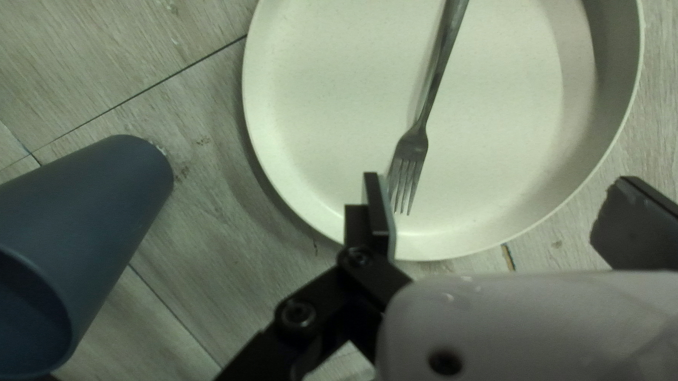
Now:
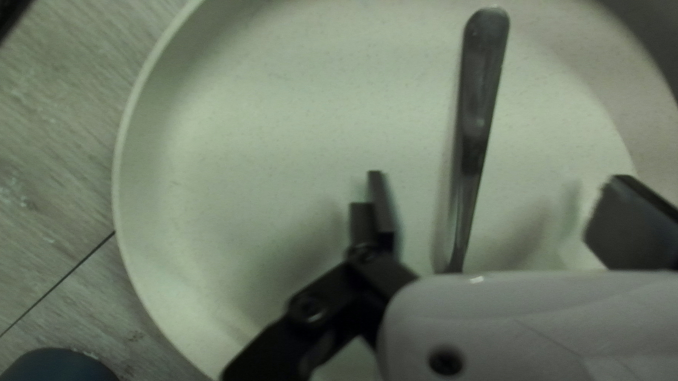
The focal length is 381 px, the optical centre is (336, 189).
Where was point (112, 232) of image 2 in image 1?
[222, 49]
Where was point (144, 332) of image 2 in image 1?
[211, 138]
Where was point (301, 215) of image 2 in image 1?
[355, 65]
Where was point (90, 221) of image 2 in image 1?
[211, 33]
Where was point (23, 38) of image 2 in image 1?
out of view
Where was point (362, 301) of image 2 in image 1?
on the gripper
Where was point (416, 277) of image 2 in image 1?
on the gripper
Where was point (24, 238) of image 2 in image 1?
[157, 35]
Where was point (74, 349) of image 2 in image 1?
[150, 143]
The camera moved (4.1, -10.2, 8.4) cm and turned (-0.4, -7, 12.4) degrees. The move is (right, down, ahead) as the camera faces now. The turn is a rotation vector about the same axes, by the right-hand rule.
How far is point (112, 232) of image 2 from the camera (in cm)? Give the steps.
Same point in image 1: (222, 49)
Lens distortion: small
Without the rotation = (222, 49) rotated by (0.4, 7, -12.4) degrees = (244, 73)
Disparity in y = 73 - 232 = -159 px
Pixels from centre = 73 - 189 = -116 px
Depth = (focal length · move down - pixels from centre · move ahead) / disparity = (381 · (-10.2) - (-116) · 8.4) / (-159) = (-3886.2 - (-974.4)) / (-159) = -2911.8 / (-159) = 18.3 cm
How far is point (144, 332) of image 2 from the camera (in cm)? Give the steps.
Same point in image 1: (211, 138)
Lens distortion: small
Without the rotation = (211, 138) rotated by (0.4, 7, -12.4) degrees = (252, 159)
Disparity in y = 159 - 332 = -173 px
Pixels from centre = 159 - 189 = -30 px
Depth = (focal length · move down - pixels from centre · move ahead) / disparity = (381 · (-10.2) - (-30) · 8.4) / (-173) = (-3886.2 - (-252)) / (-173) = -3634.2 / (-173) = 21.0 cm
